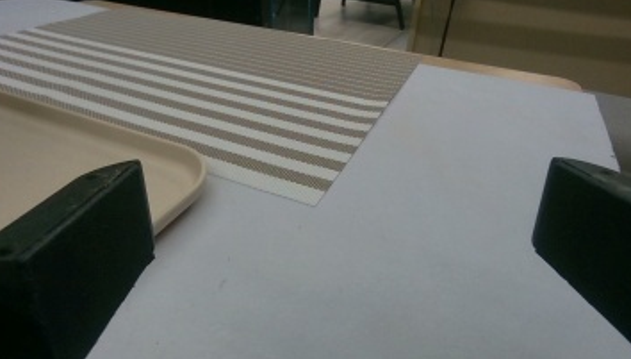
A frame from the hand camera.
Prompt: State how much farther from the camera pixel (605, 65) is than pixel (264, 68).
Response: around 93.4 cm

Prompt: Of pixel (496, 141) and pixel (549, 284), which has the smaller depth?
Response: pixel (549, 284)

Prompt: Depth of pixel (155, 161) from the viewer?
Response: around 23.9 cm

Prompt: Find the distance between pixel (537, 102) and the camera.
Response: around 34.4 cm

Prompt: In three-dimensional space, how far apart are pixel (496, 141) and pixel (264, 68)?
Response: around 22.6 cm

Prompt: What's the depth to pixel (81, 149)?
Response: around 24.9 cm

